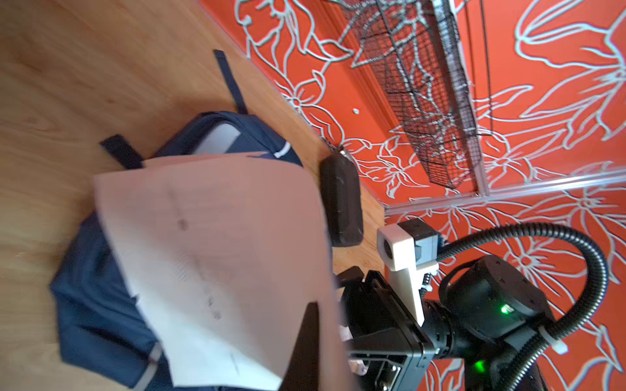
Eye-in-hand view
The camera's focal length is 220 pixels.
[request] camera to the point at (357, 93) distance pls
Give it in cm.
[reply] 59.0 cm
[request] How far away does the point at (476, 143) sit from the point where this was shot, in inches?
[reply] 25.1 in
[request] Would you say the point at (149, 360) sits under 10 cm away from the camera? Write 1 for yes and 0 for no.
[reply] 0
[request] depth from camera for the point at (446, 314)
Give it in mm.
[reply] 242 mm
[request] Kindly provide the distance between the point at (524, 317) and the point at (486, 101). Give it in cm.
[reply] 52.7 cm
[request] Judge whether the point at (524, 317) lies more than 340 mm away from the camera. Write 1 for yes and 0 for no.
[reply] 0
